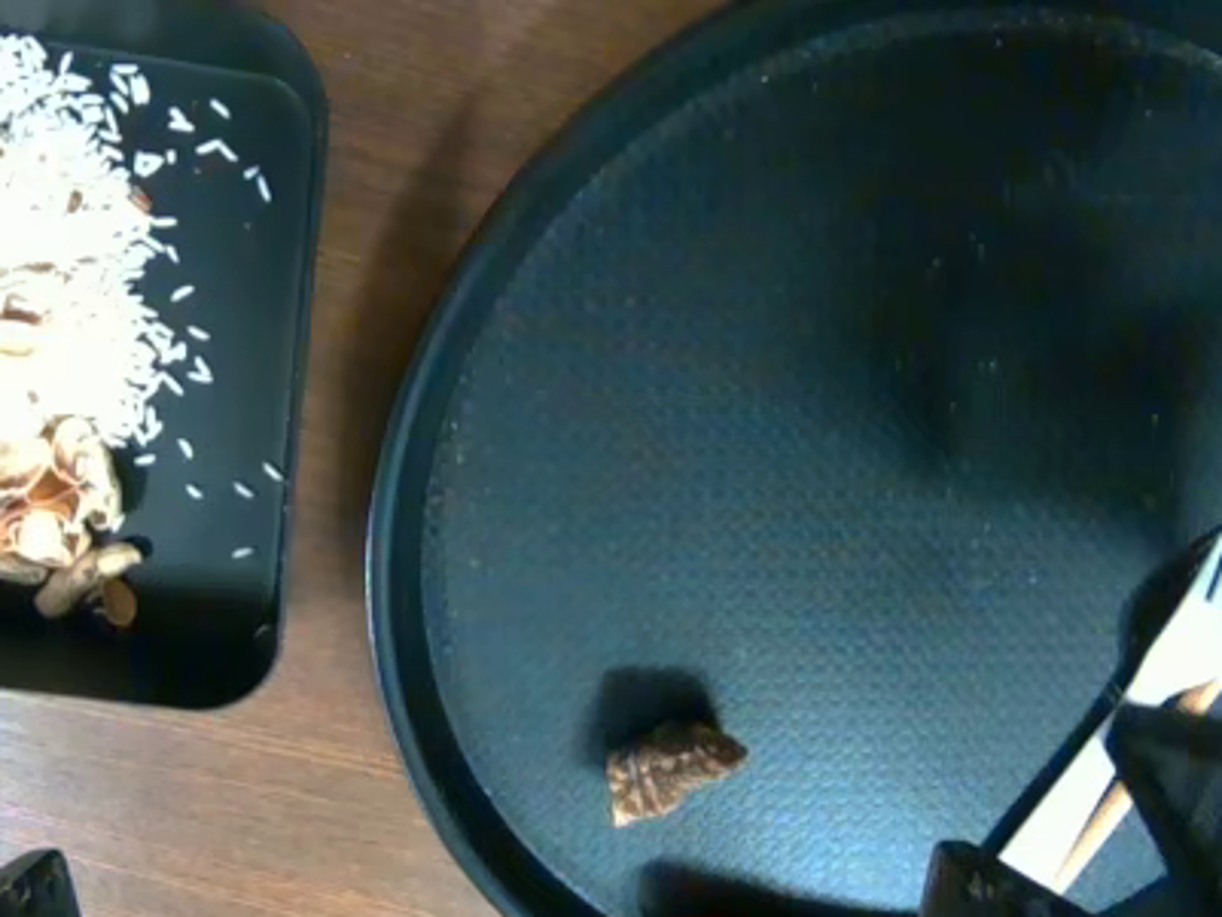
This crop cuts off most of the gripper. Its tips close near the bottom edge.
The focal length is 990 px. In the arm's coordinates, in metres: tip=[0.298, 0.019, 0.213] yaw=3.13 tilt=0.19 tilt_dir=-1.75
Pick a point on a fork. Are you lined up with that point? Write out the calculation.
Fork: pixel (1193, 656)
Going straight down, the gripper lands at: (484, 468)
Error right in the picture ≈ 0.239 m
Error up in the picture ≈ -0.063 m
Picture right, in the arm's axes = (cos(yaw), sin(yaw)) = (cos(3.13), sin(3.13)) = (-1.000, 0.012)
Picture up, in the arm's axes = (-sin(yaw), cos(yaw)) = (-0.012, -1.000)
Move = error right × picture right + error up × picture up = 0.239 × (-1.000, 0.012) + (-0.063) × (-0.012, -1.000) = (-0.238, 0.066) m
New position = tip + move = (0.298, 0.019) + (-0.238, 0.066) = (0.060, 0.085) m
Distance to move = √((-0.238)² + 0.066²) = 0.247 m
Lined up (within 0.02 m)? 0.247 ≥ 0.02, so no
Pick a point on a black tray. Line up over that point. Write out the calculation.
Black tray: pixel (943, 306)
Going straight down, the gripper lands at: (484, 468)
Error right in the picture ≈ 0.139 m
Error up in the picture ≈ 0.051 m
Picture right, in the arm's axes = (cos(yaw), sin(yaw)) = (cos(3.13), sin(3.13)) = (-1.000, 0.012)
Picture up, in the arm's axes = (-sin(yaw), cos(yaw)) = (-0.012, -1.000)
Move = error right × picture right + error up × picture up = 0.139 × (-1.000, 0.012) + 0.051 × (-0.012, -1.000) = (-0.140, -0.049) m
New position = tip + move = (0.298, 0.019) + (-0.140, -0.049) = (0.158, -0.030) m
Distance to move = √((-0.140)² + (-0.049)²) = 0.148 m
Lined up before moving (within 0.02 m)? 0.148 ≥ 0.02, so no
